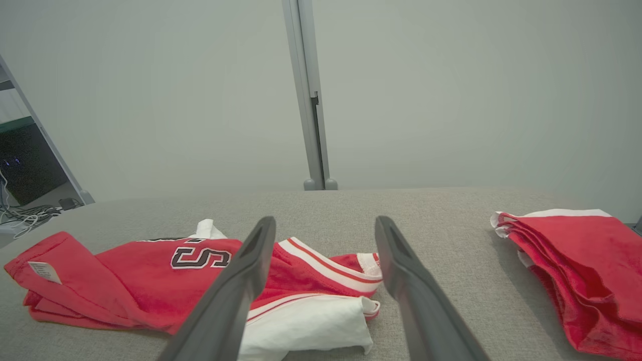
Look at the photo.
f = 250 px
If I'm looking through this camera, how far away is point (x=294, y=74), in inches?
26.1 inches.
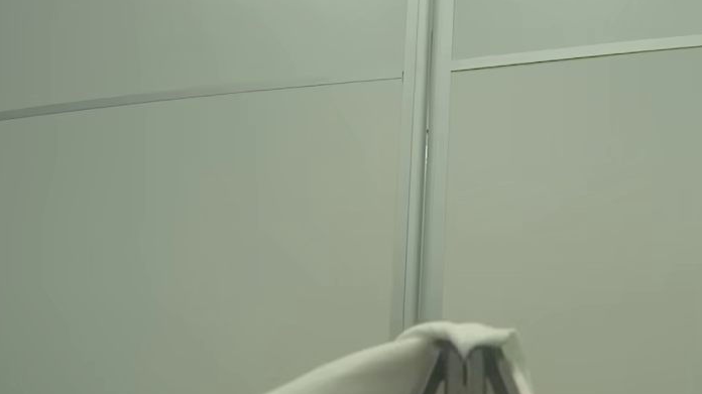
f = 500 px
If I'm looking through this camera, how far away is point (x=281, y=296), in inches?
29.5 inches.
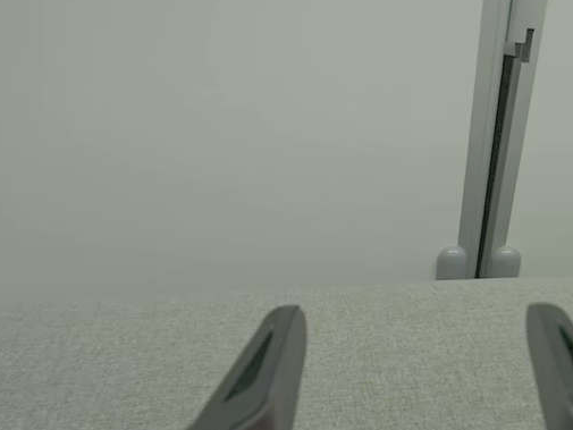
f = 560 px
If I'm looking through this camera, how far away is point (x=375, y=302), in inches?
14.0 inches.
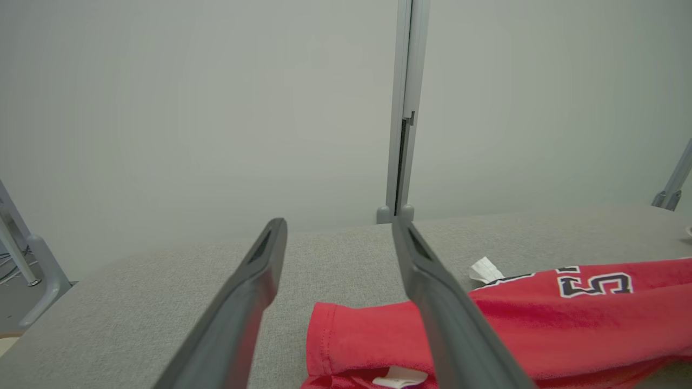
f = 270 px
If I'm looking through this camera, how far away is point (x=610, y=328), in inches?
7.9 inches.
